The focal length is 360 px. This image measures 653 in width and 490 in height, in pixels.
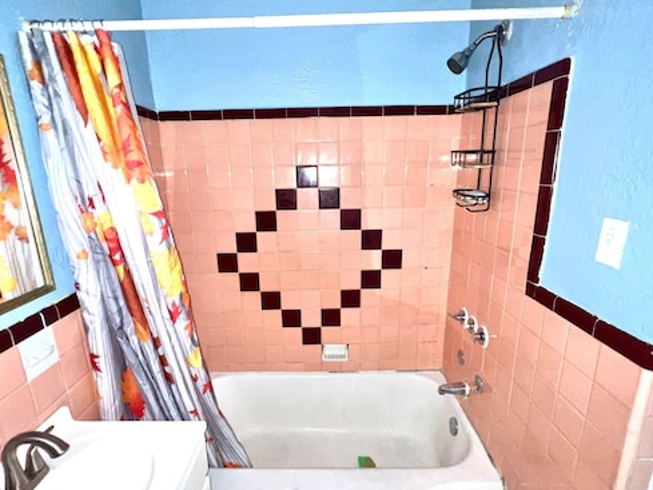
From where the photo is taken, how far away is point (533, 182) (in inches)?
44.9

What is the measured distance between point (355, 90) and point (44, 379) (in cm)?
161

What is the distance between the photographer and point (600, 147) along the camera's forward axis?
88cm

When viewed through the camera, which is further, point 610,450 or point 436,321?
point 436,321

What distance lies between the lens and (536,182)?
3.69 feet

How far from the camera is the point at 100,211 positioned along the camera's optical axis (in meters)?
1.02

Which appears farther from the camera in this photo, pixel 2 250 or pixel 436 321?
pixel 436 321

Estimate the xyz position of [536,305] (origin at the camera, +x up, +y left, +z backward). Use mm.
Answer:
(-189, -649, -1107)

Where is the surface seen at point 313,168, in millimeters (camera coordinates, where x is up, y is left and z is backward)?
(367, 68, -1750)

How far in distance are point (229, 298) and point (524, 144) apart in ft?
4.89

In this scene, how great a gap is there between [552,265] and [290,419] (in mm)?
1540

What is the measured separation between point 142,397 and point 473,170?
159 centimetres

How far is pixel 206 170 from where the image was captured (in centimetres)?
175

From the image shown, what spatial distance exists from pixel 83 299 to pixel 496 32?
5.37 ft

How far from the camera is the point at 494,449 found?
1.33 m

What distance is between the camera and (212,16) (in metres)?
1.63

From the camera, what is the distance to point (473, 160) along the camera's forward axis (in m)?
1.56

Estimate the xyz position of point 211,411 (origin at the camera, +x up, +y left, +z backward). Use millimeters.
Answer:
(-608, 418, -1256)

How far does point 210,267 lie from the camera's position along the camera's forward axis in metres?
1.84

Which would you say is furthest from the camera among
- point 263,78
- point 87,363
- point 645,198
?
point 263,78

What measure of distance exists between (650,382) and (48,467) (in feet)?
4.48

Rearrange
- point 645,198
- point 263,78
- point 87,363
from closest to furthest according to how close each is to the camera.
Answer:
point 645,198
point 87,363
point 263,78

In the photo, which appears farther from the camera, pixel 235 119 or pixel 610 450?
pixel 235 119
